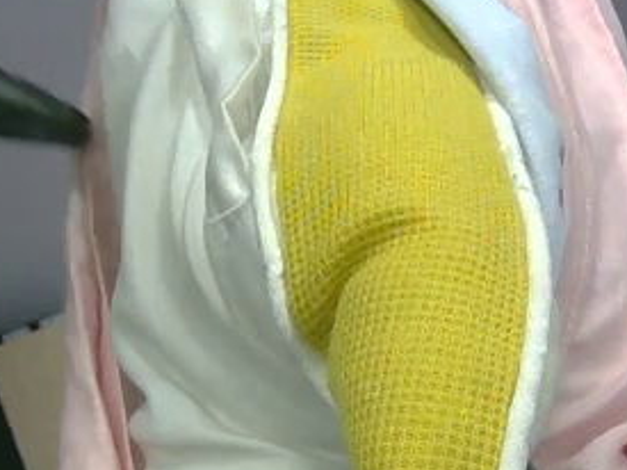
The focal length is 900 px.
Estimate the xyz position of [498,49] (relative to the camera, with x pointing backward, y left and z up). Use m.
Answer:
(-0.152, -0.031, 0.031)

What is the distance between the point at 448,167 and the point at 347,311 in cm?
2.6

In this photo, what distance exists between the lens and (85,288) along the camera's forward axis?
0.194 metres

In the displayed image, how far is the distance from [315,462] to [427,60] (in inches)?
2.69

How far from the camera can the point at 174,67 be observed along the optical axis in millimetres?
172

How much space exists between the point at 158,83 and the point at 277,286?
0.188ft

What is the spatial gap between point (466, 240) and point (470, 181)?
0.012 m

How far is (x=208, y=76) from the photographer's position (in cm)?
16.0

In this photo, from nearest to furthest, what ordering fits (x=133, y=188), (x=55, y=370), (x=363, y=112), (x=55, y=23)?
(x=363, y=112), (x=133, y=188), (x=55, y=23), (x=55, y=370)

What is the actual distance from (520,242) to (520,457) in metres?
0.033

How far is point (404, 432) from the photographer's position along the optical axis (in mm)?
101

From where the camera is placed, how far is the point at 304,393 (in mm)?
140

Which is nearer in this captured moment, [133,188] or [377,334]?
[377,334]

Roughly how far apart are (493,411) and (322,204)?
0.043 m

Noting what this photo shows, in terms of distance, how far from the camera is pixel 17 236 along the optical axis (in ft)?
2.393

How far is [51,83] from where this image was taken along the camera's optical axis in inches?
25.80

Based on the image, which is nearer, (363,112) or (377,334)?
(377,334)

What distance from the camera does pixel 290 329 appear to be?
0.131 metres

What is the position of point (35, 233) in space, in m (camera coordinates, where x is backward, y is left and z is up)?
(-0.735, 0.211, -0.002)

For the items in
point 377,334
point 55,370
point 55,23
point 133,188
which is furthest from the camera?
point 55,370

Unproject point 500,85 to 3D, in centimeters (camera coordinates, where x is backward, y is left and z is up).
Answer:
(-14.6, -3.0, 2.4)

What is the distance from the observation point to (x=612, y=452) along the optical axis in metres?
0.149
